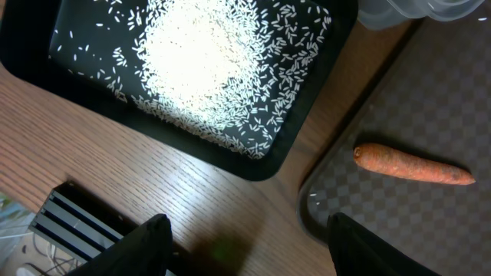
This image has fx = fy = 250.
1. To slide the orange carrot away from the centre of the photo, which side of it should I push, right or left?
left
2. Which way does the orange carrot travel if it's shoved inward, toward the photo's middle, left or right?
left
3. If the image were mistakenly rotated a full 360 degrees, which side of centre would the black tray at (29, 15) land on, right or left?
left
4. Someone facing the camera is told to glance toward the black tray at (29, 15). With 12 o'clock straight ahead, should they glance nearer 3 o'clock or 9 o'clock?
3 o'clock
